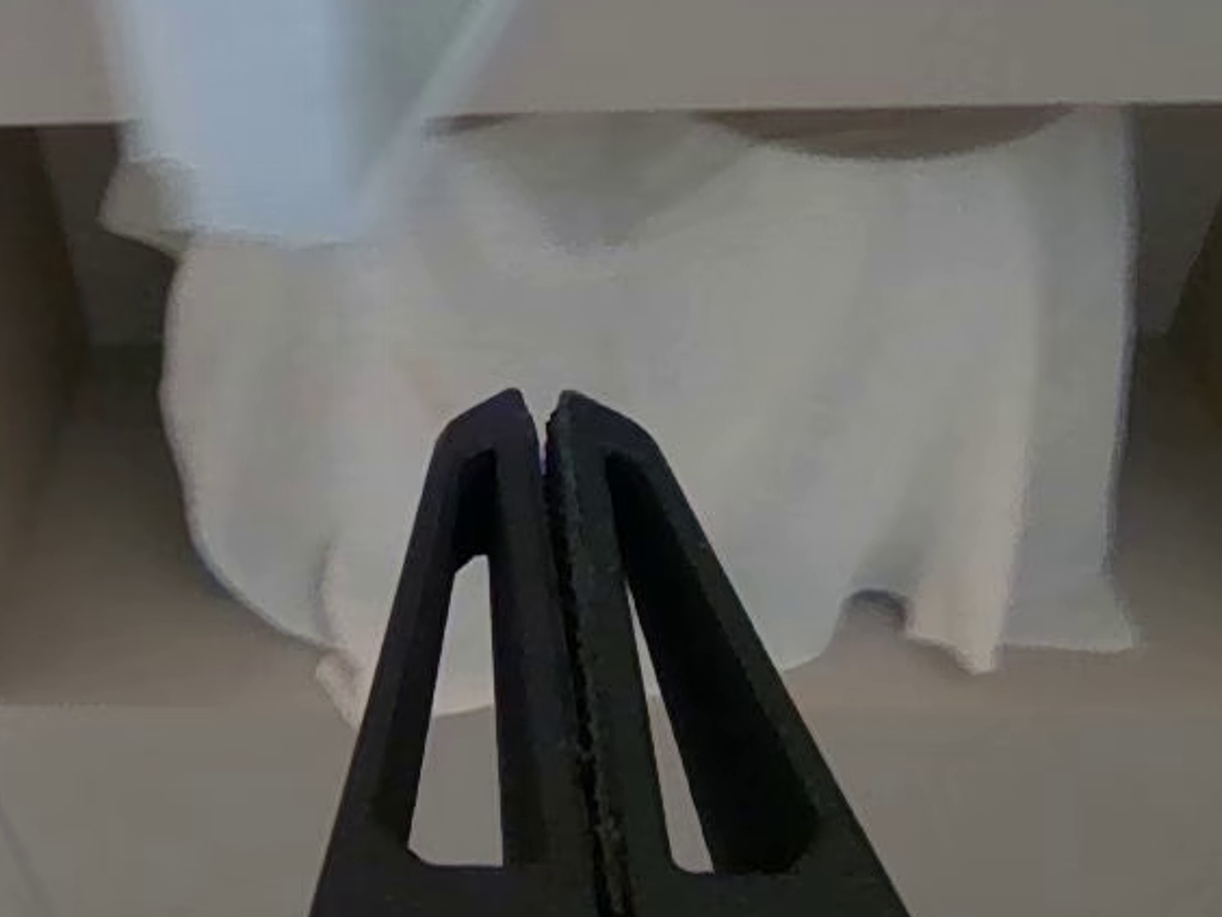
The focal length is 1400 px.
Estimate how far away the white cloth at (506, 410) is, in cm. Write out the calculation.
Real size ≈ 53.4 cm
Endpoints: (172, 433), (1125, 368)
Apparent size = √((1125 - 172)² + (433 - 368)²) = 955 px
Depth = focal length × real size / apparent size = 1400 × 53.4 / 955 = 78.3 cm
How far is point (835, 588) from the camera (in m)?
0.82
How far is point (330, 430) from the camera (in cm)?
78.5
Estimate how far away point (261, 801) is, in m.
0.91
